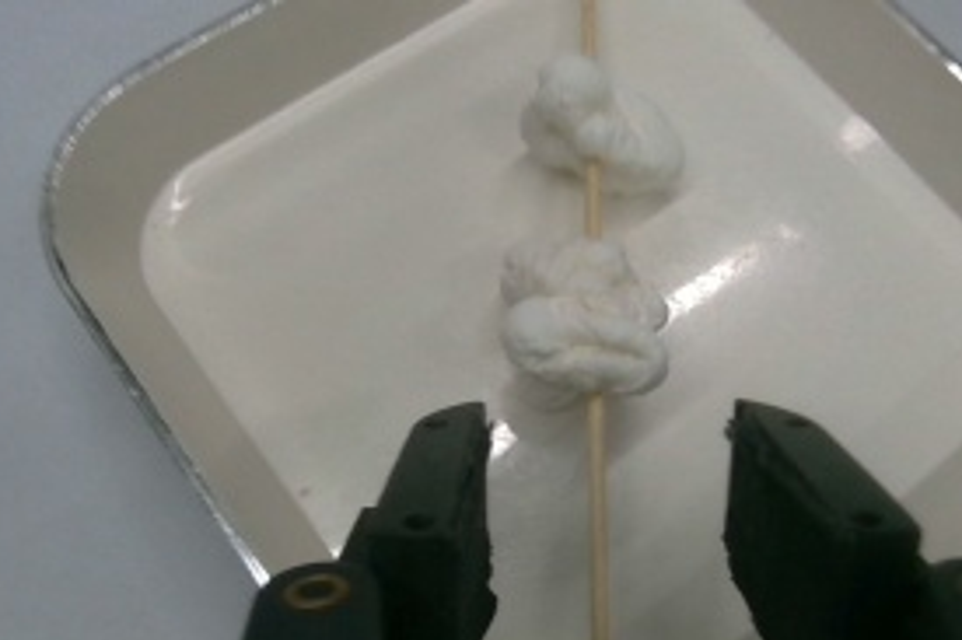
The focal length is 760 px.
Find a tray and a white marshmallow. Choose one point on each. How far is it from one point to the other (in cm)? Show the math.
Tray: at (299, 190), depth ≈ 14.4 cm
White marshmallow: at (589, 120), depth ≈ 13.5 cm
Gap across the image ≈ 5.5 cm
Depth gap = 14.4 - 13.5 = 0.9 cm
Straight-line distance = √(gap across the image² + depth gap²) = √(5.5² + 0.9²) = 5.6 cm
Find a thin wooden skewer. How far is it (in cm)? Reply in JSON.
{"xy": [599, 526], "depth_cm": 12.8}
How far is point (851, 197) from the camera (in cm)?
15.1
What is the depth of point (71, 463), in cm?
13.0
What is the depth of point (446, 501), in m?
0.074
